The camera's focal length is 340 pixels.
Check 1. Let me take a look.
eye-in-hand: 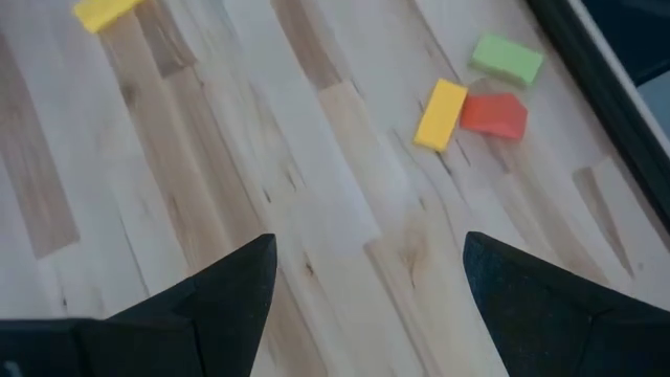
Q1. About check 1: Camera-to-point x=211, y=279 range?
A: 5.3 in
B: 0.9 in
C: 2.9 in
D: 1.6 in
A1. C

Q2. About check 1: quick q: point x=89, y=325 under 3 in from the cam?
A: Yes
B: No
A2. A

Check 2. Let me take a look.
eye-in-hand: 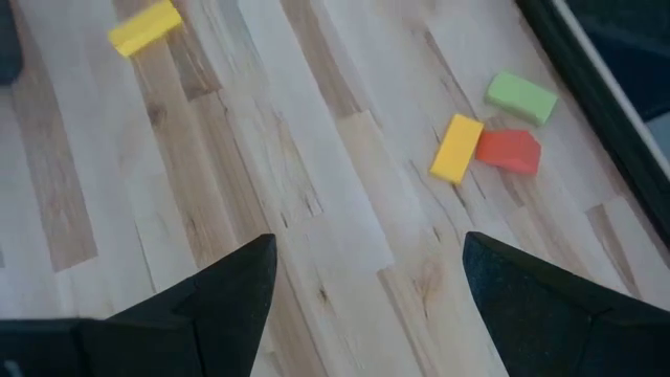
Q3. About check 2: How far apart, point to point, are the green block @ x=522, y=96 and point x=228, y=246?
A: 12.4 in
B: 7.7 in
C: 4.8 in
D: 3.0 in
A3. A

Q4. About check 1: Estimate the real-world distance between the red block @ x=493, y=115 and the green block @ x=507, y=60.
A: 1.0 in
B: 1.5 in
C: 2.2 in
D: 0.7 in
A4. C

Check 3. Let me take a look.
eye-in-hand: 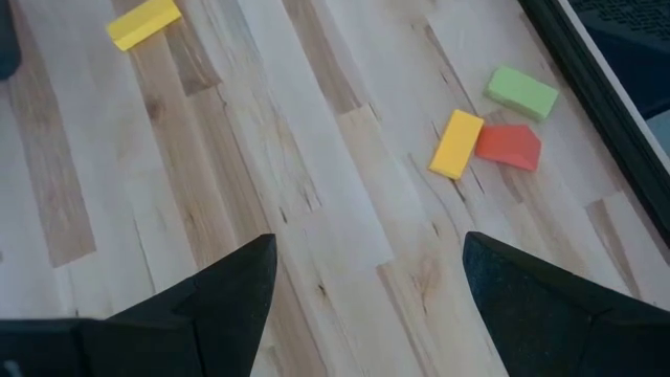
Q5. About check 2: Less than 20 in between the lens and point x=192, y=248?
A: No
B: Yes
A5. B

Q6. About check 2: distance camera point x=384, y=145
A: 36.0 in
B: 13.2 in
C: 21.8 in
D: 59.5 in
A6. B

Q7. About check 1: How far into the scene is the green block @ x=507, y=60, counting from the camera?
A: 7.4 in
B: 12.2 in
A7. B

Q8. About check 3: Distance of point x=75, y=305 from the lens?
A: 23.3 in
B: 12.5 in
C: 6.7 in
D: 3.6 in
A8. B

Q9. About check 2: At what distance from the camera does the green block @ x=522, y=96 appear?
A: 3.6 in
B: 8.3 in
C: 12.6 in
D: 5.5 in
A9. C

